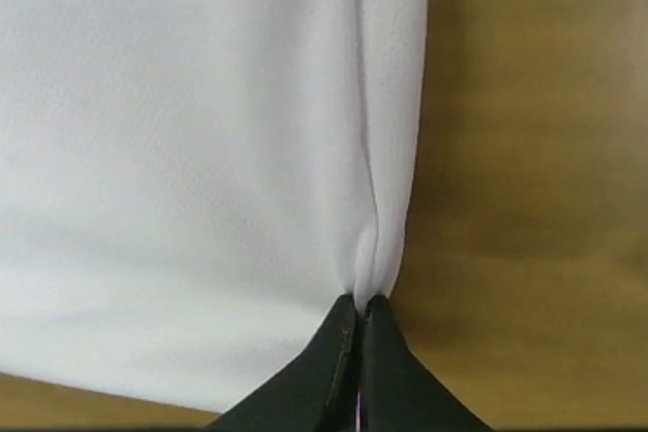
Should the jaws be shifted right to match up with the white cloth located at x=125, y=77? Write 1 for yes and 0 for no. 0
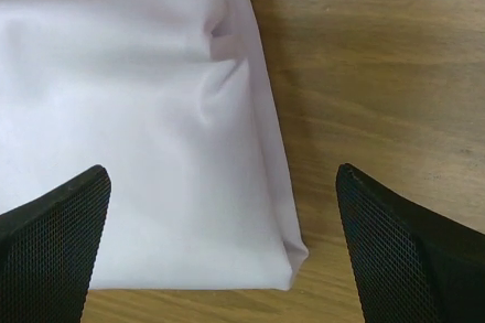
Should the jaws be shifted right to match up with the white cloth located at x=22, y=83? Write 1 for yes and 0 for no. 0
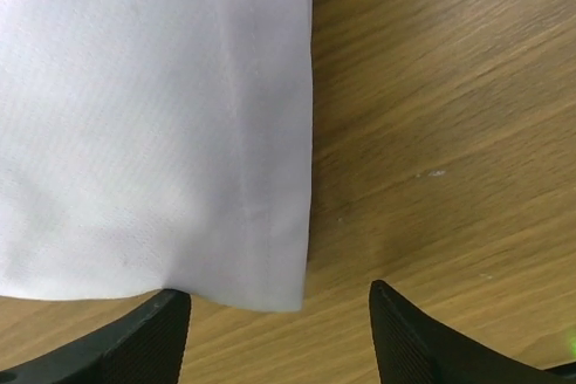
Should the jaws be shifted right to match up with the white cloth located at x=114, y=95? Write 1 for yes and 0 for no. 0
